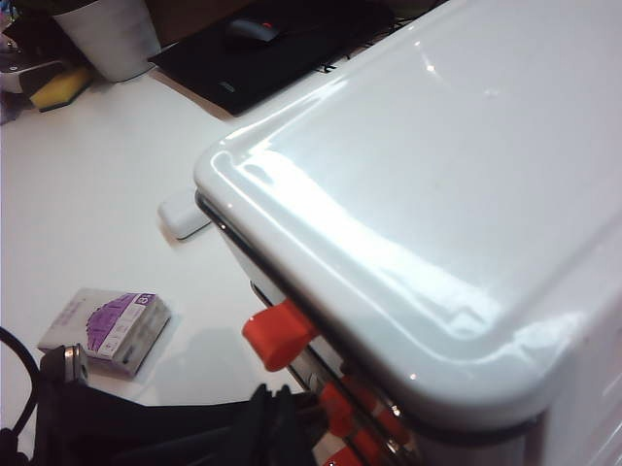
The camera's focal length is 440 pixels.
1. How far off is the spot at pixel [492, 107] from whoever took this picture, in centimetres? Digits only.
12.9
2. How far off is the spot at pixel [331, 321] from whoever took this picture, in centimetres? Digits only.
9.1
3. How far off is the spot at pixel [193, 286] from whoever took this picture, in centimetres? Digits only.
35.0
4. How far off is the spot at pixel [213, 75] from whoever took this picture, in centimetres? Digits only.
62.6
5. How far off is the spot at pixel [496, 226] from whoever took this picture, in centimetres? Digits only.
9.3
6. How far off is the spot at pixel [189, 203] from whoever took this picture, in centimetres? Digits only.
40.4
